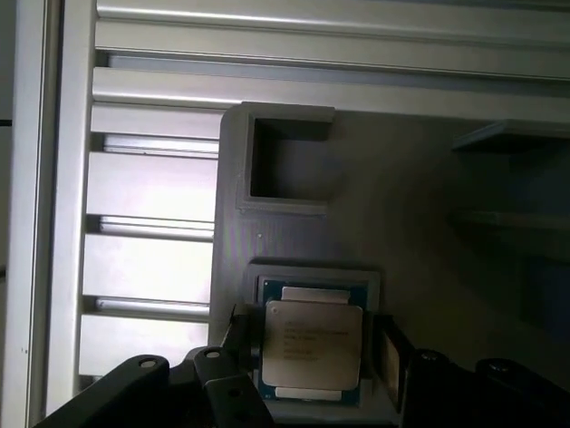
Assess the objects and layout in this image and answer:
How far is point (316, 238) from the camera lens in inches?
6.52

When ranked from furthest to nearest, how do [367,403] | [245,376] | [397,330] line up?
1. [367,403]
2. [397,330]
3. [245,376]

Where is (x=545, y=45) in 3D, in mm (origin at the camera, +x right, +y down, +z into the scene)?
(124, -80, 169)

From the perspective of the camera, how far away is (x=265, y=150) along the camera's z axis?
164 mm

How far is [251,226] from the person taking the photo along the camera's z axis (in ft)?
0.542

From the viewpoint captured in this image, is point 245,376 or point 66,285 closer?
point 245,376

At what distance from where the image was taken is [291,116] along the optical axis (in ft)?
0.425

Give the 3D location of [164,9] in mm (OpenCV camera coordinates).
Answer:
(-57, -97, 170)

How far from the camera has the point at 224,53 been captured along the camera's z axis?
17.0cm

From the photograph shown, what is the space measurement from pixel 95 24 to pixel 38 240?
0.354ft

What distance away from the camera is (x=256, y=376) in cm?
15.3

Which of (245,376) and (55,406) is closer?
(245,376)

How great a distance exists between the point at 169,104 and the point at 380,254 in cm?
12.3

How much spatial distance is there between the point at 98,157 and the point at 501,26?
0.202 meters

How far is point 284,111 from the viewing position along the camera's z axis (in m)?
0.130

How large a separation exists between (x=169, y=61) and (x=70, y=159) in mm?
67

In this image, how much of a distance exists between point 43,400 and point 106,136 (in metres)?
0.135

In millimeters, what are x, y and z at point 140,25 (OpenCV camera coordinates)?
(-69, -90, 170)

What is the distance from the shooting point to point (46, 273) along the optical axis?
17.6cm

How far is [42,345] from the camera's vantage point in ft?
0.576

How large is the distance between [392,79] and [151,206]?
131 mm

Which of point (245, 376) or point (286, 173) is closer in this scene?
point (245, 376)

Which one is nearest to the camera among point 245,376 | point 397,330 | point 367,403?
point 245,376
